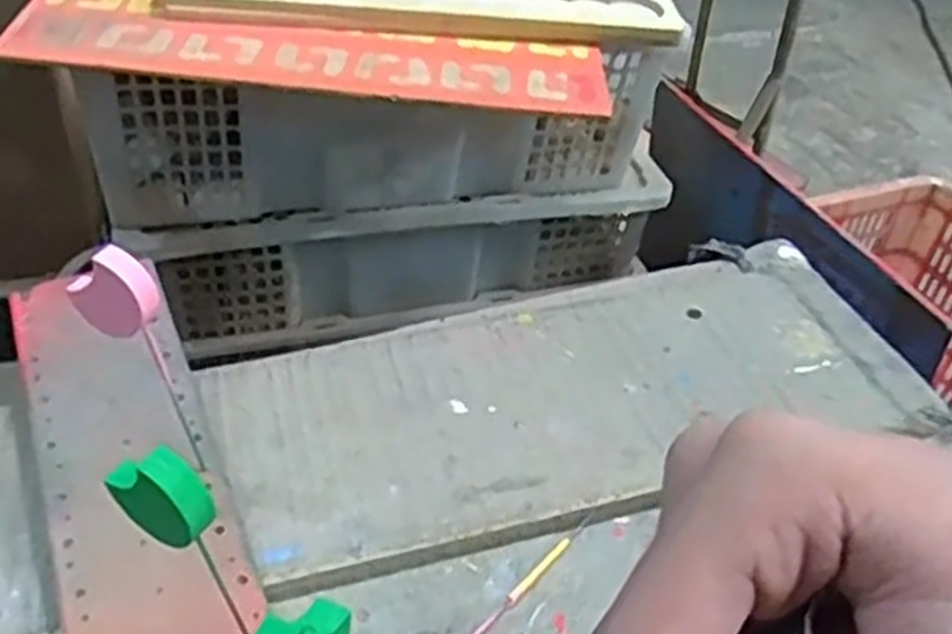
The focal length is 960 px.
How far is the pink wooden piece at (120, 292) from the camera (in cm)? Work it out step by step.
Edge pixels: (90, 257), (158, 317)
True size: about 4.1 cm
Apparent size = sqrt((158 - 90)^2 + (317 - 257)^2) = 91 px
Distance from the camera = focal length * true size / apparent size = 960 * 4.1 / 91 = 43.3 cm
